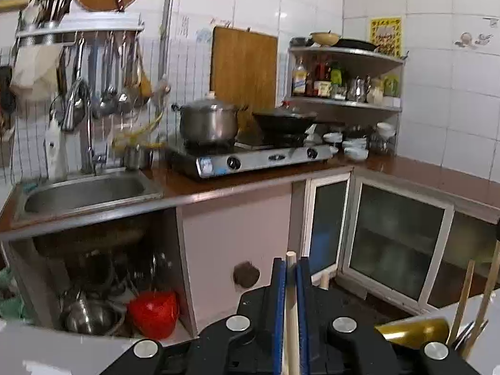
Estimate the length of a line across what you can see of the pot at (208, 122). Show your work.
Actual size ≈ 25.7 cm
Opposite edges: (179, 129), (241, 110)
Size in pixels = √((241 - 179)² + (129 - 110)²) = 65 px
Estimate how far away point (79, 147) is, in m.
1.04
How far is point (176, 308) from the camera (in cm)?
105.9
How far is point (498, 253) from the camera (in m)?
0.14
